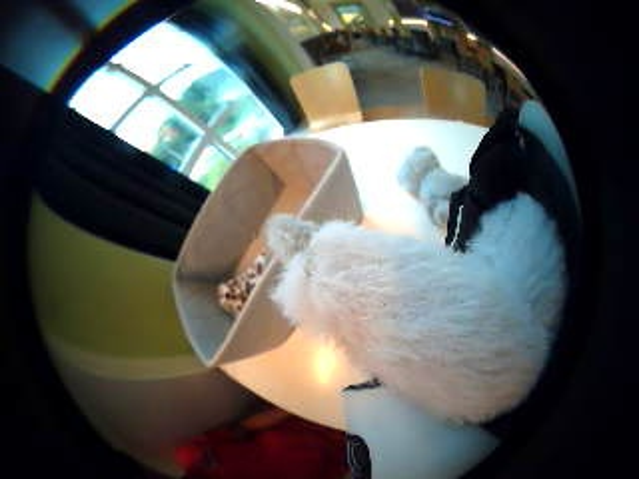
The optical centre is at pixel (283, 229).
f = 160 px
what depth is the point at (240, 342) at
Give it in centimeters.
17.1 cm
